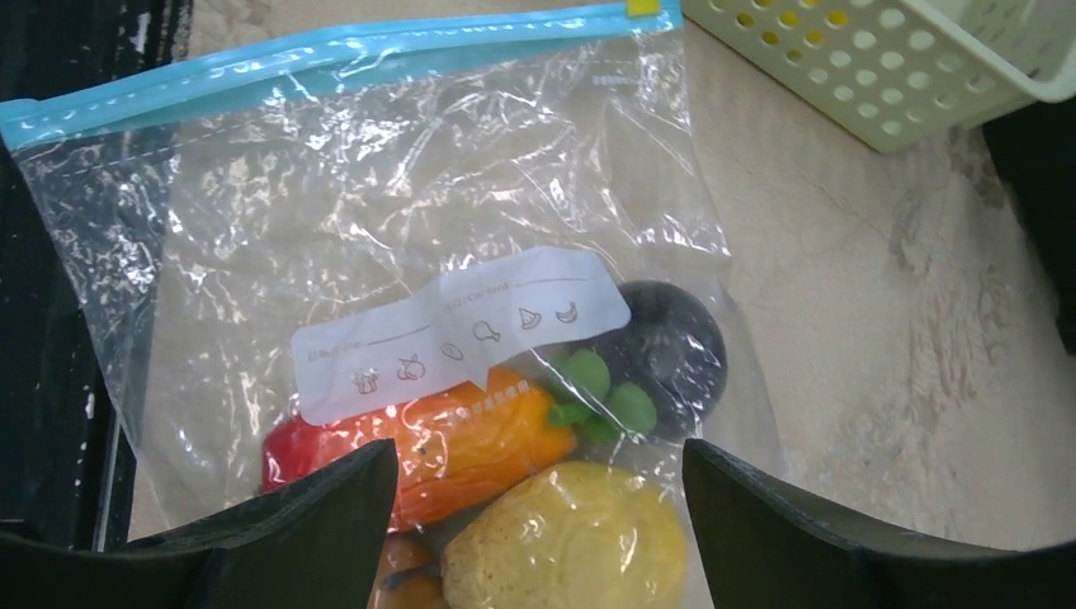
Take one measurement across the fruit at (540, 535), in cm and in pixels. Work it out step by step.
True size ≈ 7.9 cm
Edge pixels: (459, 535), (683, 535)
Size in the image = 683 - 459 = 224 px
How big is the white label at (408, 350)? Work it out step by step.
True size ≈ 11.9 cm
Edge pixels: (298, 392), (611, 276)
Size in the image = √((611 - 298)² + (392 - 276)²) = 334 px
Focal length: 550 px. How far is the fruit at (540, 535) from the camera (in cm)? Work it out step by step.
Depth = focal length × true size / size in the image = 550 × 7.9 / 224 = 19.4 cm
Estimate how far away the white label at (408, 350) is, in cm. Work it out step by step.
Depth = focal length × true size / size in the image = 550 × 11.9 / 334 = 19.6 cm
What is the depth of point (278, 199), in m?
0.240
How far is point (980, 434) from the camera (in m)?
0.284
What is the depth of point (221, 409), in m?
0.228
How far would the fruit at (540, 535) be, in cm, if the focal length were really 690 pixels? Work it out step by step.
Depth = focal length × true size / size in the image = 690 × 7.9 / 224 = 24.3 cm
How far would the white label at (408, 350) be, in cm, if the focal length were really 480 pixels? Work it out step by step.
Depth = focal length × true size / size in the image = 480 × 11.9 / 334 = 17.1 cm
